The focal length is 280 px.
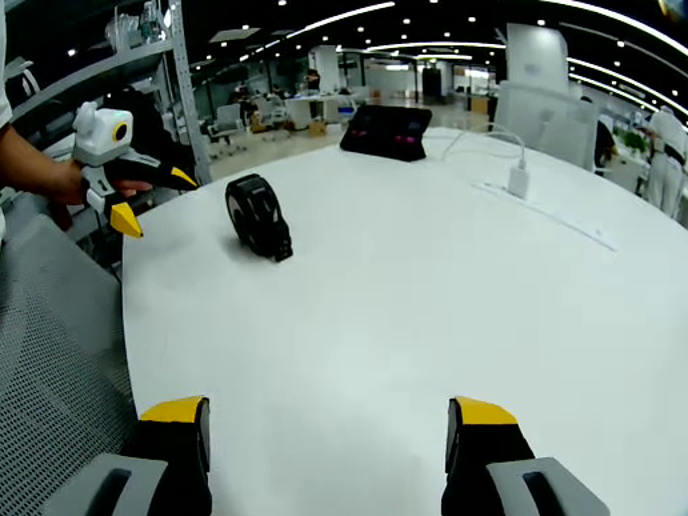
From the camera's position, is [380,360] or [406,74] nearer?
[380,360]

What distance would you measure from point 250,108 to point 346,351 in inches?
220.88

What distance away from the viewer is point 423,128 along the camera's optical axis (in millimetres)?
574

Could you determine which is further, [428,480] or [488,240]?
[488,240]

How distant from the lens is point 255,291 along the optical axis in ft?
0.882

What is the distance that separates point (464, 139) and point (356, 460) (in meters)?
0.898

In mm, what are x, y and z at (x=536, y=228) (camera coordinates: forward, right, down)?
(320, 263, -40)

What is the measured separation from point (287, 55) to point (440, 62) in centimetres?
317.0

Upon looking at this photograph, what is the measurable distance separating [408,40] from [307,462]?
6.506m

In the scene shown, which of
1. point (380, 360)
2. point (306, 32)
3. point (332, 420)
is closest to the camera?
point (332, 420)

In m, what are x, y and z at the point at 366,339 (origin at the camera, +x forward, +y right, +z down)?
(0.210, 0.017, 0.062)

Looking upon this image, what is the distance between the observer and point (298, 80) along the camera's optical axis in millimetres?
5036

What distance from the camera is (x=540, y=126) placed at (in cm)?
80.0

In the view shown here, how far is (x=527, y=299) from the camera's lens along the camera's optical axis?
0.724 feet

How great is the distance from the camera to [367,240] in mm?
332

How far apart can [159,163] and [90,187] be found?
0.118 meters

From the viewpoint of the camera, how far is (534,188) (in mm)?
438

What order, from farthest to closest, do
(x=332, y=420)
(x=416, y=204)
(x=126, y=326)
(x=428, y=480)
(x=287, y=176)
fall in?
(x=287, y=176) > (x=416, y=204) > (x=126, y=326) > (x=332, y=420) > (x=428, y=480)

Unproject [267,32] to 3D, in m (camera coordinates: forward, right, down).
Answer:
(4.035, -1.403, -4.376)

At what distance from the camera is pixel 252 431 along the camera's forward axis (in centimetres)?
14.7

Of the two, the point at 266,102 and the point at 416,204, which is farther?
the point at 266,102

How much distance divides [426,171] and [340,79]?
5.616 metres

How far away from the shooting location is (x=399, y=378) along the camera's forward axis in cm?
17.8
